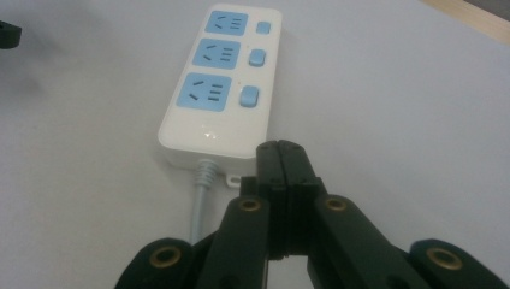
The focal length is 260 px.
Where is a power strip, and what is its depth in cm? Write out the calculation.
Position in the image: (219, 90)
Edge pixels: (182, 74), (270, 104)
Apparent span = √((270 - 182)² + (104 - 74)²) = 93 px
Actual span ≈ 7.2 cm
Depth = focal length × actual span / apparent span = 260 × 7.2 / 93 = 20.1 cm
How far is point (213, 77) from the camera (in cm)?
19.8
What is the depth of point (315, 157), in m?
0.199
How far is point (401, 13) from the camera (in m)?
0.306
